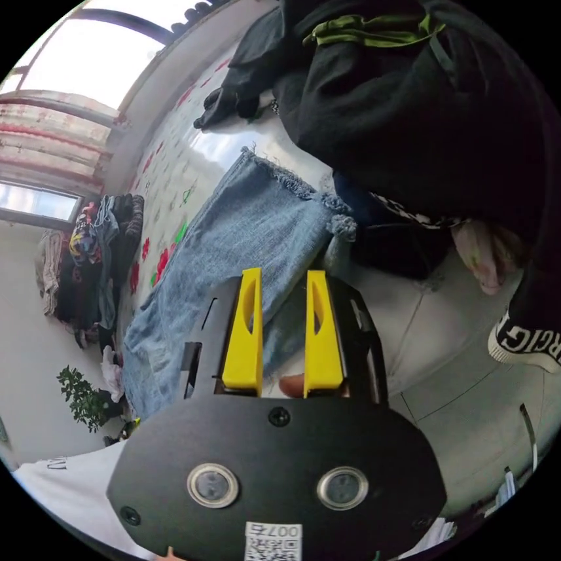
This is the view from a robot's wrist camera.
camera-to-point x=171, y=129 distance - 72.0 cm
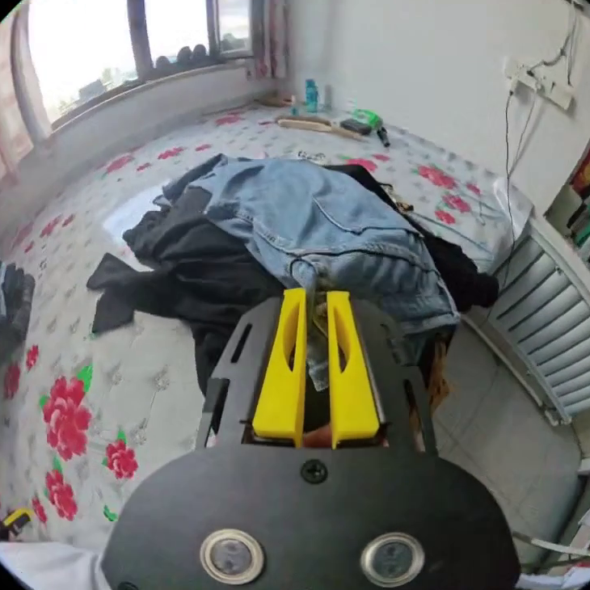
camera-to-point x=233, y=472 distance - 4.4 cm
